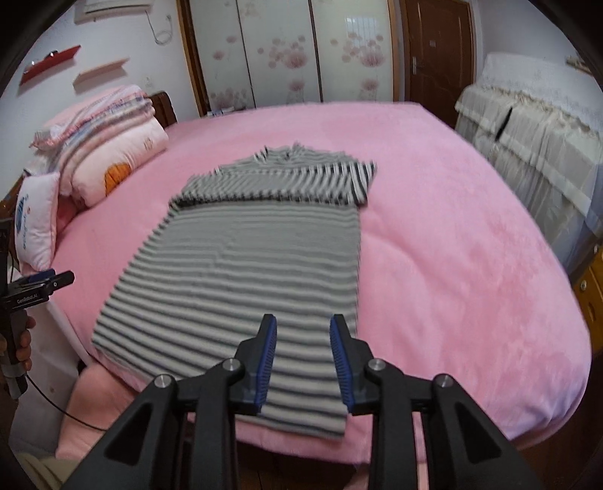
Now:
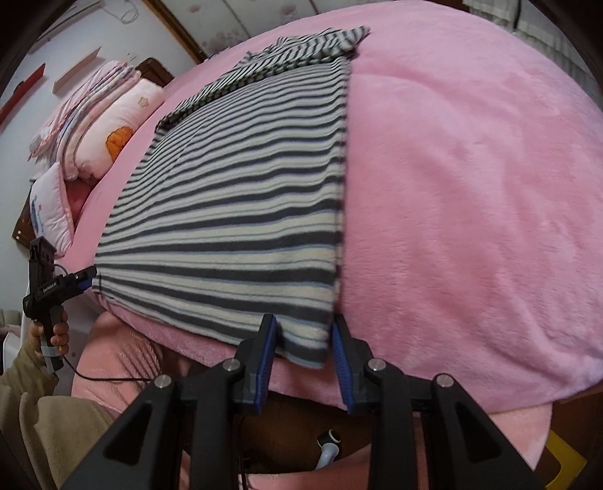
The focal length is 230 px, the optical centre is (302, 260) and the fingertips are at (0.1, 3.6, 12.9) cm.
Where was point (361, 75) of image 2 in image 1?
[369, 236]
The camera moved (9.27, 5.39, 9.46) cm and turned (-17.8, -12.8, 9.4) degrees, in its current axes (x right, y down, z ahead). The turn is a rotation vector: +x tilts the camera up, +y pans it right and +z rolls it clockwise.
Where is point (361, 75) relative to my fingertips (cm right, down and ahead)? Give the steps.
Same point in image 1: (369, 236)
Lens distortion: too large to triangulate
Depth by eye ≈ 19.1 cm
Right of the camera ≈ 6.6 cm
Down from the camera ≈ -20.8 cm
Offset = (right, down, depth) - fingertips = (6.6, -20.8, 19.1) - (0.1, 3.6, 12.9) = (6.5, -24.4, 6.2) cm
Would closing now pinch that exact spot? no
